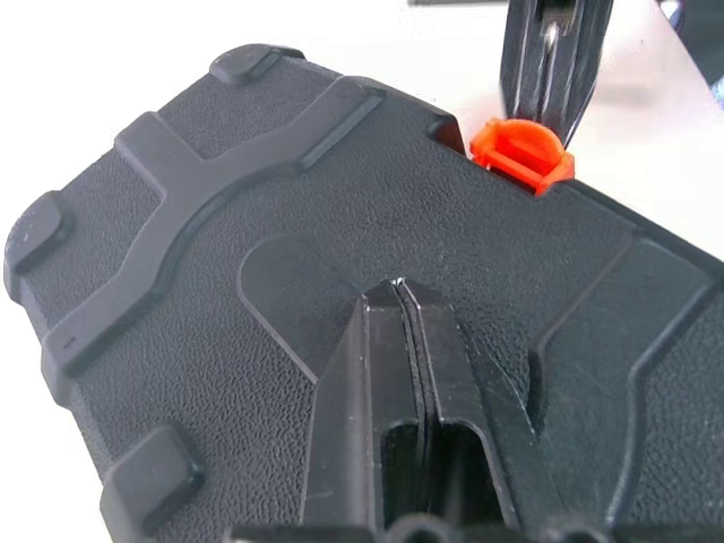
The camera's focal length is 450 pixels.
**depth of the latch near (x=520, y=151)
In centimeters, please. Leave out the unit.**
12.5

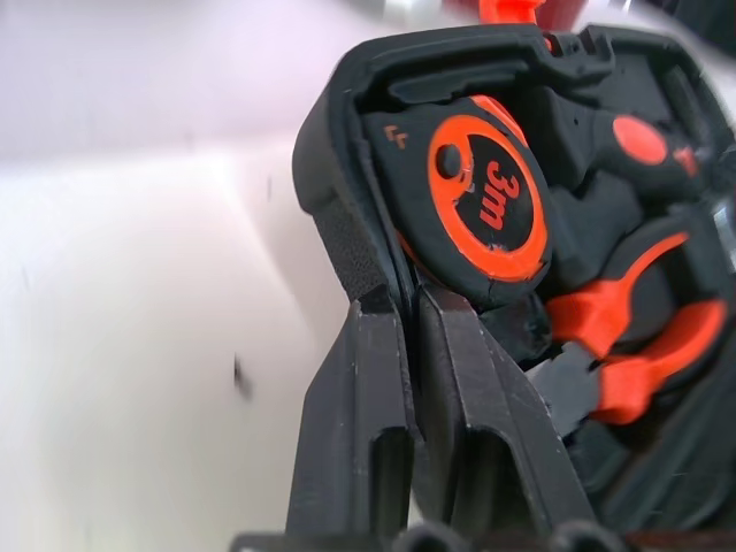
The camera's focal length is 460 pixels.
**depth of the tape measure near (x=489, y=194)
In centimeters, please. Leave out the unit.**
11.6

